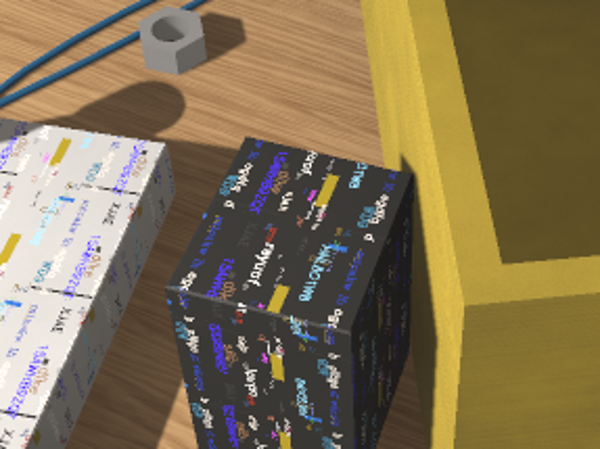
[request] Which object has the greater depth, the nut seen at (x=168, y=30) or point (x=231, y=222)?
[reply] nut seen at (x=168, y=30)
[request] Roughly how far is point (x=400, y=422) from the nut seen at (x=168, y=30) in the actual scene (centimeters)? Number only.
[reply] 26.5
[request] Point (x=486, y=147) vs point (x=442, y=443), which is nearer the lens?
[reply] point (x=442, y=443)
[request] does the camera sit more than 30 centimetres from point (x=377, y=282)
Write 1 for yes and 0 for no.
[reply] 1
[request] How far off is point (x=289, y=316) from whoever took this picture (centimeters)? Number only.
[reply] 42.9
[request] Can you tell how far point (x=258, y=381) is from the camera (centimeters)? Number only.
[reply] 46.6
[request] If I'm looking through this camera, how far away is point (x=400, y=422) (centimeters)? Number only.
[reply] 53.5
